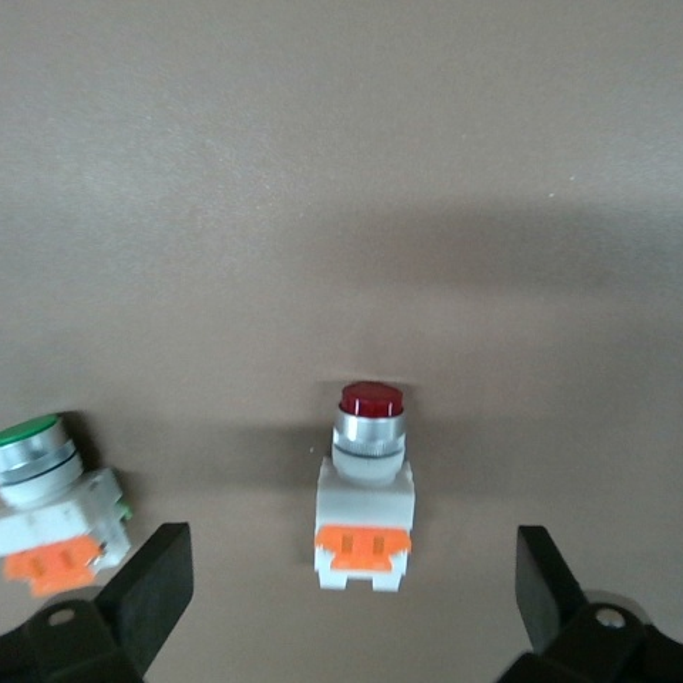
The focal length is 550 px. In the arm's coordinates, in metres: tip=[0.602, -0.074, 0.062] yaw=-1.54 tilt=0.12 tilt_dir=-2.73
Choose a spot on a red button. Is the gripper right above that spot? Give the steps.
Red button: pixel (366, 484)
Where the gripper would land: (356, 493)
Error right in the image ≈ 0.004 m
Error up in the image ≈ 0.003 m
Image right, in the arm's axes = (cos(yaw), sin(yaw)) = (cos(-1.54), sin(-1.54)) = (0.031, -1.000)
Image up, in the arm's axes = (-sin(yaw), cos(yaw)) = (1.000, 0.031)
Move = error right × image right + error up × image up = 0.004 × (0.031, -1.000) + 0.003 × (1.000, 0.031) = (0.003, -0.004) m
Goal = tip + move = (0.602, -0.074) + (0.003, -0.004) = (0.605, -0.078) m
Distance to move = √(0.003² + (-0.004)²) = 0.005 m
Lined up (within 0.02 m)? 0.005 < 0.02, so yes
